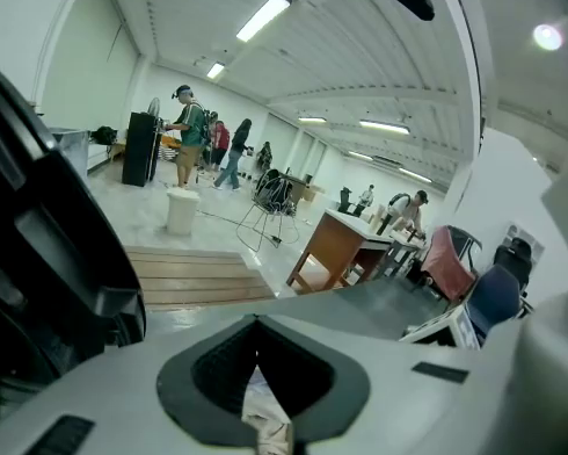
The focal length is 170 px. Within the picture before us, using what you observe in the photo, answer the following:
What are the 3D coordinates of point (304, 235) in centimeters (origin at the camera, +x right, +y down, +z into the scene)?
(34.8, 12.9, 301.9)

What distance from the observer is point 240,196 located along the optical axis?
11.683 ft

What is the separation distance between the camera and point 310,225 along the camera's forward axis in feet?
12.230

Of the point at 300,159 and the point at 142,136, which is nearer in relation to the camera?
the point at 142,136

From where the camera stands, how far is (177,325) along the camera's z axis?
517mm

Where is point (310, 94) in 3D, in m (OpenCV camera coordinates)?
(0.740, -3.203, 3.706)

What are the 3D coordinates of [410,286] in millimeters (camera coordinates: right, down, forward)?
(1657, 738, 2025)

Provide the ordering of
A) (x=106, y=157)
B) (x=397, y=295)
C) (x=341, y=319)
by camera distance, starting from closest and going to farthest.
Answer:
1. (x=341, y=319)
2. (x=397, y=295)
3. (x=106, y=157)

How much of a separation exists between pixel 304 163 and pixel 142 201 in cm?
480.8

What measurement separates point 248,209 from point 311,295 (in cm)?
226.4

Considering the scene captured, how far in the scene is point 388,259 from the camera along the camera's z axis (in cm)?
189.7

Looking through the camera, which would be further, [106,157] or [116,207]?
[106,157]

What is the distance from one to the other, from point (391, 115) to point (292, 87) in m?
2.407

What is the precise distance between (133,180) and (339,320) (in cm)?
294.7

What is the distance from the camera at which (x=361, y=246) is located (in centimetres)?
111.1

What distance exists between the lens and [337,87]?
10.034 feet

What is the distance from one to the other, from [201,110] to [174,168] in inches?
89.51

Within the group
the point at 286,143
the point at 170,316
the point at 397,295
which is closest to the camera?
the point at 170,316

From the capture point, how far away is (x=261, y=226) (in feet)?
8.332

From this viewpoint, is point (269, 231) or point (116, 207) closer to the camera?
point (116, 207)

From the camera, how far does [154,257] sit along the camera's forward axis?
0.970 metres

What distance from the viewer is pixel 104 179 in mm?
1736

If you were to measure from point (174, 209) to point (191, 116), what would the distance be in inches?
56.23
